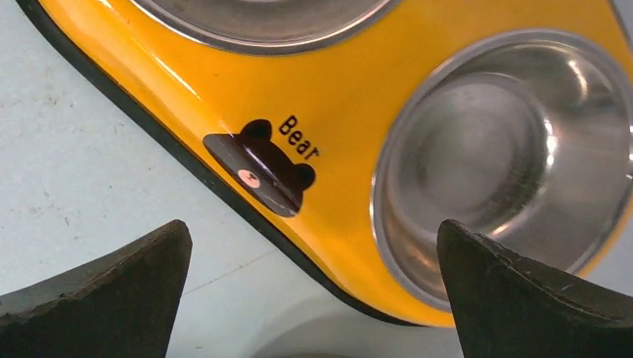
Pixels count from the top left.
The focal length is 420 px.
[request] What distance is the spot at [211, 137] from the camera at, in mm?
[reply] 172 millimetres.
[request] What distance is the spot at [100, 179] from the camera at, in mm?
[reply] 203 millimetres.
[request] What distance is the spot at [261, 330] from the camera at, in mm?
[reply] 248 millimetres.
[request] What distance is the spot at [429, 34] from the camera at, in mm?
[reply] 168 millimetres.
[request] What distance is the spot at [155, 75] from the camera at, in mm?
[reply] 159 millimetres.
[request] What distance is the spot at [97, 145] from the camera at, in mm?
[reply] 198 millimetres.
